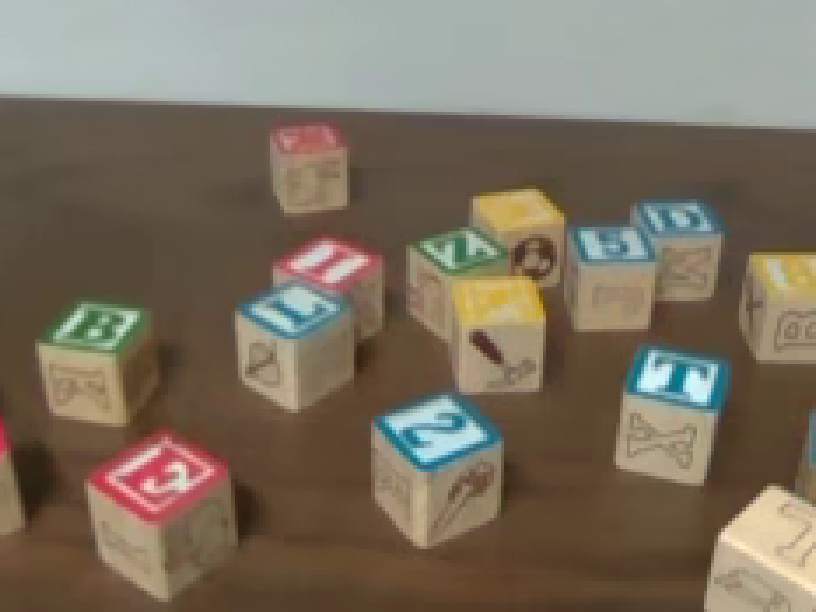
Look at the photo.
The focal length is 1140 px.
1. Suppose the red-lettered cube at x=159, y=491 is rotated so it points at the blue-lettered cube at x=439, y=449. Does it then point right or left in the camera's view?
right
2. Looking from the camera, should the label 'the blue-lettered cube at x=439, y=449 is on the left of the red-lettered cube at x=159, y=491' be rejected?
yes
3. If paint floods the photo upward from the bottom, does the yellow-topped cube at x=495, y=302 stay clear of it longer than the red-lettered cube at x=159, y=491?
yes
4. If the photo is trimmed a little at a time from the bottom, which of the yellow-topped cube at x=495, y=302 or the red-lettered cube at x=159, y=491 gets cut off first?
the red-lettered cube
